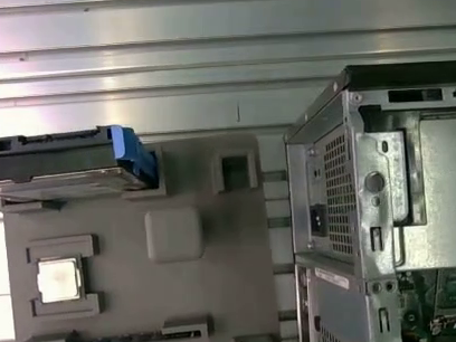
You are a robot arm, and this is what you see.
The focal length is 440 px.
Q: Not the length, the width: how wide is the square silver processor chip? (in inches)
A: 1.4 inches
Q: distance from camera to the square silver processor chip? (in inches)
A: 13.9 inches
